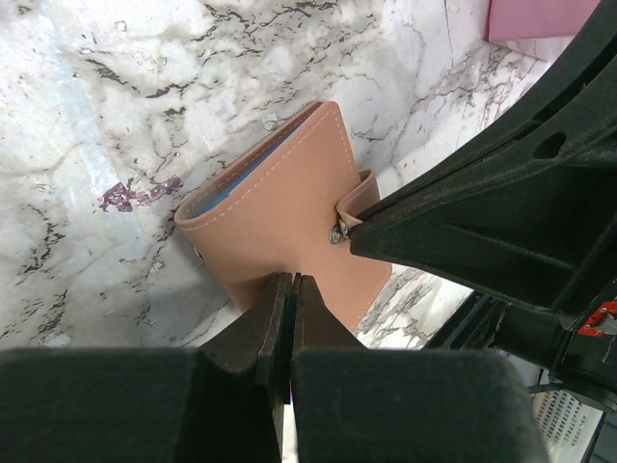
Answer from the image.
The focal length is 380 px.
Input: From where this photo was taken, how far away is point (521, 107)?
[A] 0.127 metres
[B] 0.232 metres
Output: A
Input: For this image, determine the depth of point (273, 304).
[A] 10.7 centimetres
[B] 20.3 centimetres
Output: A
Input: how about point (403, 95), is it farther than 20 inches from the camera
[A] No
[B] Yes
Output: A
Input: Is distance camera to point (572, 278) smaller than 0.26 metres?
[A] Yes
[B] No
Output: A
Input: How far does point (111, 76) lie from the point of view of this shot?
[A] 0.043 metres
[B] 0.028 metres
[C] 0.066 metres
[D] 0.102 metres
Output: D
